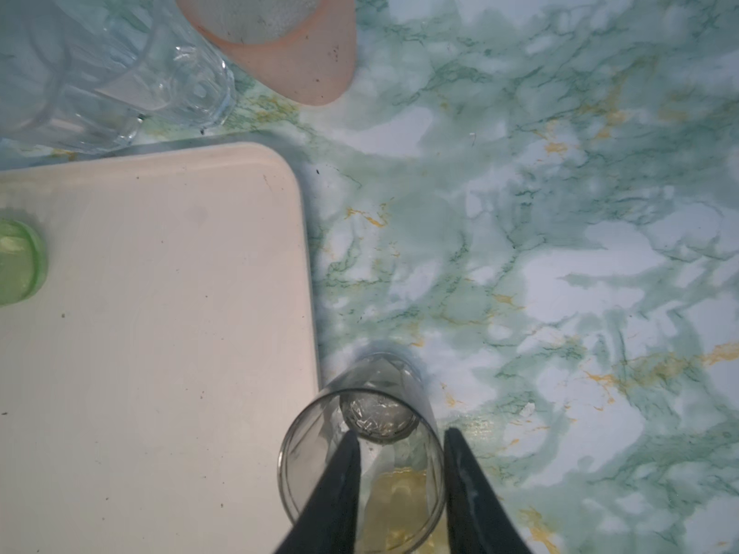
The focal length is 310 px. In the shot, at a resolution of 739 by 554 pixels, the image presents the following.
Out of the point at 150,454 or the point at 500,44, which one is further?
the point at 150,454

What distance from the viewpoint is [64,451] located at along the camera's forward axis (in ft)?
0.82

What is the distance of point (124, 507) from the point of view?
24.6cm

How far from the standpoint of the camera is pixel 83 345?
0.790 feet

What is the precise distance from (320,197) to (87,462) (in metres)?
0.24

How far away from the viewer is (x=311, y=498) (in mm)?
68

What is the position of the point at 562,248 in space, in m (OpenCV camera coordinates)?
(0.123, -0.017, 0.185)

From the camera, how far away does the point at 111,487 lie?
24.6 centimetres

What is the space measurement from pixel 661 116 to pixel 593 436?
0.19 m

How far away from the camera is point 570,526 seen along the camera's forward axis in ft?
0.65

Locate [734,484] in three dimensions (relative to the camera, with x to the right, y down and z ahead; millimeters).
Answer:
(233, 126, 178)

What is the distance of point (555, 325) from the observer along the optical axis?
18.9cm

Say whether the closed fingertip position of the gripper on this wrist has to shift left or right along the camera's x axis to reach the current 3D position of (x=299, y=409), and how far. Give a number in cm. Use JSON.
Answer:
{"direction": "left", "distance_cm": 5.4}

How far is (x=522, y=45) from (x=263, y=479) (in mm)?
317

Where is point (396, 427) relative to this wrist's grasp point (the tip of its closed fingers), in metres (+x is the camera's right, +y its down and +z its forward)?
(0.011, 0.046, 0.114)

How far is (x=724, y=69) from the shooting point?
6.40 inches

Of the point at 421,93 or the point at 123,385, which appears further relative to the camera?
the point at 123,385

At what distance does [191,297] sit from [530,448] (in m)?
0.24

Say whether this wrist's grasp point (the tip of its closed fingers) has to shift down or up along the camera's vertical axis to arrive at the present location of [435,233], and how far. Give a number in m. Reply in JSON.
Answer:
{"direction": "up", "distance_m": 0.075}

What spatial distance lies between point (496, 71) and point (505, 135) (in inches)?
1.49

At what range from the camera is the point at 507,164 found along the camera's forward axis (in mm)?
187

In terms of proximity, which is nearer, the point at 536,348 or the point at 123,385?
the point at 536,348

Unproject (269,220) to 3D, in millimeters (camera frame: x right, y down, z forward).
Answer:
(-65, -35, 212)

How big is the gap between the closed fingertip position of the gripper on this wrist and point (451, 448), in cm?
1.9

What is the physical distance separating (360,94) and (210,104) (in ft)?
0.30
